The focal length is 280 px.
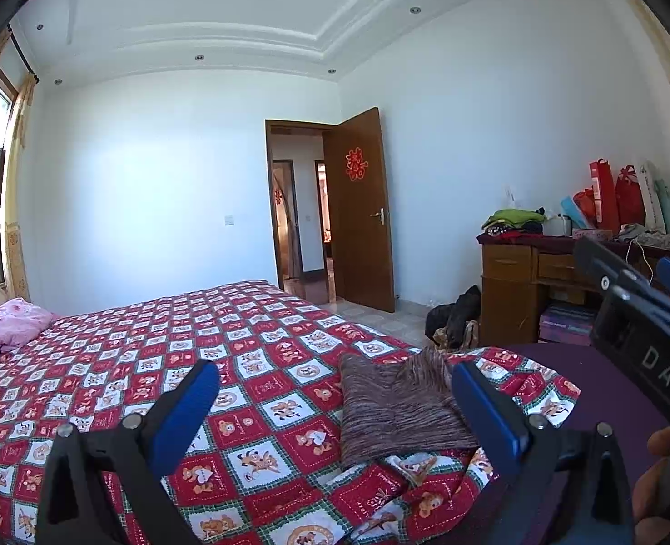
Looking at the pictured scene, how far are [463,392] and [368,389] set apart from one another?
356 millimetres

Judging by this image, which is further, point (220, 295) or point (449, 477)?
point (220, 295)

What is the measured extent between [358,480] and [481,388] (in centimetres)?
27.3

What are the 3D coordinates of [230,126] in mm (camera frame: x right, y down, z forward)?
(-1058, -1495, 2405)

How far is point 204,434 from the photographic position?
375mm

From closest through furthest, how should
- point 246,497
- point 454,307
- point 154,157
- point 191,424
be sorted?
point 191,424, point 246,497, point 454,307, point 154,157

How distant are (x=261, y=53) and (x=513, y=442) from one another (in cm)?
318.8

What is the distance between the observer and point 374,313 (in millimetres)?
2759

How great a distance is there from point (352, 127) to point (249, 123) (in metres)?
1.09

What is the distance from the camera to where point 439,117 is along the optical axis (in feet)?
6.21

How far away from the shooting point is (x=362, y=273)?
118.47 inches

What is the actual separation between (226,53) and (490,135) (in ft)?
8.22

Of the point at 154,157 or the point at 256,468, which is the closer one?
the point at 256,468

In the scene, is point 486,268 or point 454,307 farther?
point 454,307

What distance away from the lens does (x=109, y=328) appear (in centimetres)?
91.1

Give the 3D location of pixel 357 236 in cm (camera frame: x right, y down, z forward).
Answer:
(23.9, -39.2, 298.1)

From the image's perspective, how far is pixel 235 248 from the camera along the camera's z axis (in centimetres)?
260.1

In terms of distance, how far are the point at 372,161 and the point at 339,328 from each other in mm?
2177

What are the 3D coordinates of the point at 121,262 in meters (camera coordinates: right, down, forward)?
(-1.951, -0.114, 1.990)

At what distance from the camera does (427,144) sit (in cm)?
207.1

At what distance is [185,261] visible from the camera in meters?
2.34

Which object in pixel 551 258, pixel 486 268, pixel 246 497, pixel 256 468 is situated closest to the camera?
pixel 246 497

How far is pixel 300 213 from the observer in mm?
4724
